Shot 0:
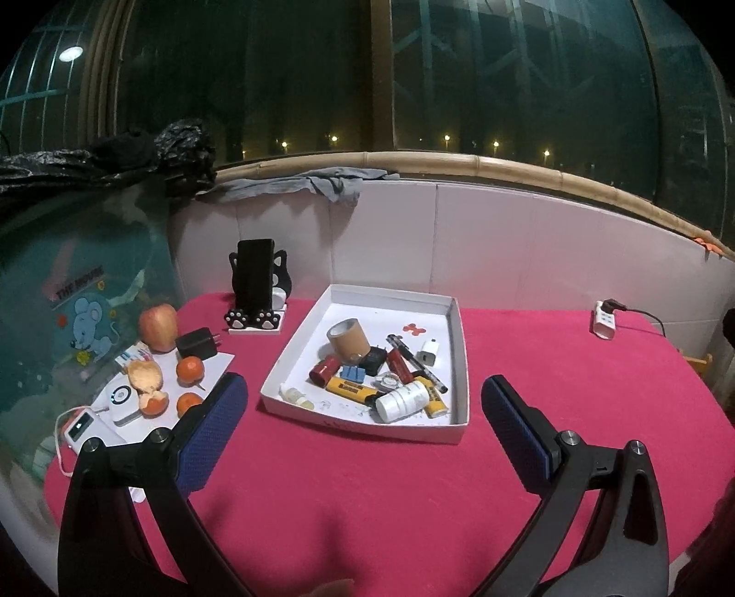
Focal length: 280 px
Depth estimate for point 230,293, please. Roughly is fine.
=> Around 61 centimeters.
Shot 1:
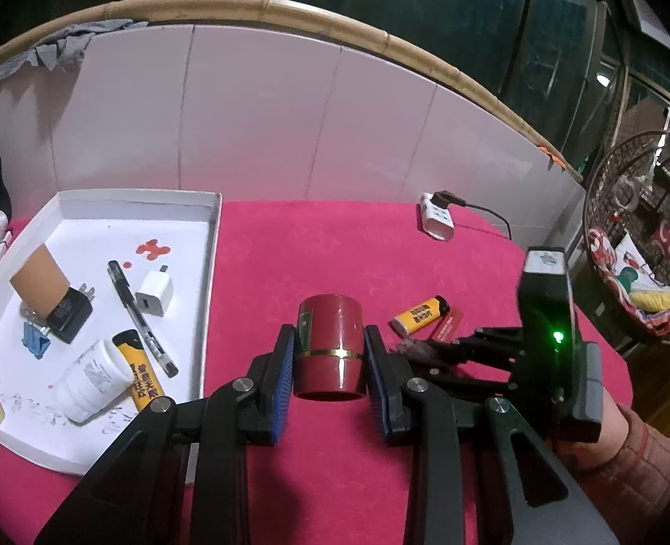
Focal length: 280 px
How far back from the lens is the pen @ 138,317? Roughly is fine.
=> Depth: 19 centimeters.
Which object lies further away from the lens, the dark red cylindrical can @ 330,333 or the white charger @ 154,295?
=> The more distant is the white charger.
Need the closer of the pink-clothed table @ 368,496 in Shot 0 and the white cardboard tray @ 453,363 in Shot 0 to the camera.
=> The pink-clothed table, I think.
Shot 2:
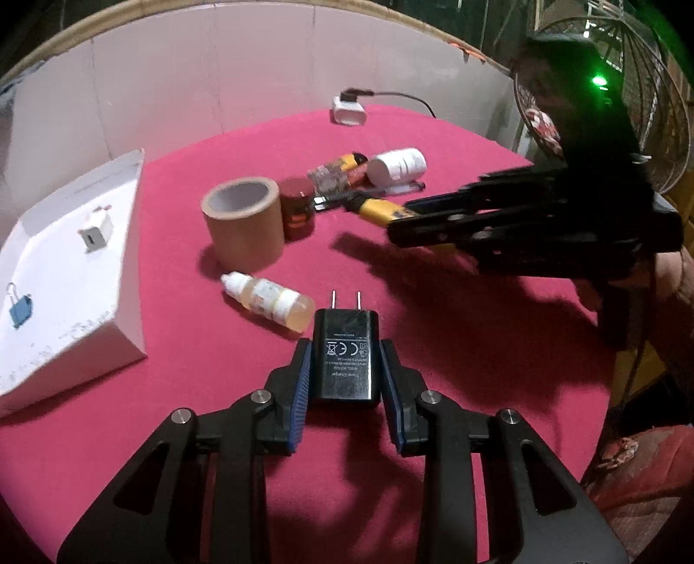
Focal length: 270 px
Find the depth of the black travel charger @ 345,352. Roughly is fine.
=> About 11 centimeters from the camera.
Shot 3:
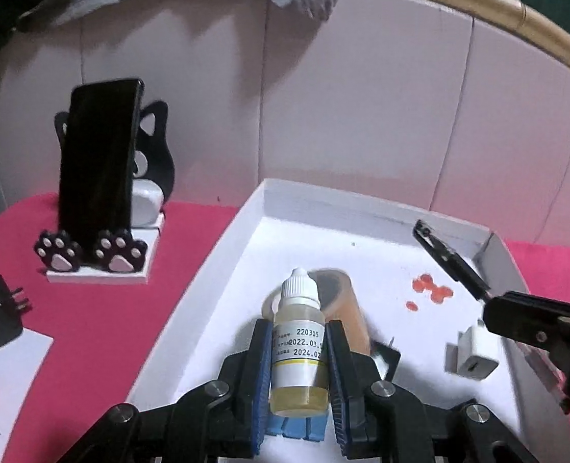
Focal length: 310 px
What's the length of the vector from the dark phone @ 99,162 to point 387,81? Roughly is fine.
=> ~27 centimeters
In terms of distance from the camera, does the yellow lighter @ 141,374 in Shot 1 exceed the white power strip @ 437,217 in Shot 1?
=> No
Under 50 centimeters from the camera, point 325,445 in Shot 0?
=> Yes
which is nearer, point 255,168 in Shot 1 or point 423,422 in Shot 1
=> Point 423,422 in Shot 1 is closer to the camera.
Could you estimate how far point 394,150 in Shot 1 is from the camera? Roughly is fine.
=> I'd estimate 44 centimeters.
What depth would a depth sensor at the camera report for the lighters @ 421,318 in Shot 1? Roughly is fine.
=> Roughly 27 centimeters.
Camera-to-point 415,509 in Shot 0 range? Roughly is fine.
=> Around 23 centimeters.
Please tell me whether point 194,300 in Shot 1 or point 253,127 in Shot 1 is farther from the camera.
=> That would be point 253,127 in Shot 1.
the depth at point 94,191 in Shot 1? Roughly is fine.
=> That's 24 centimeters.
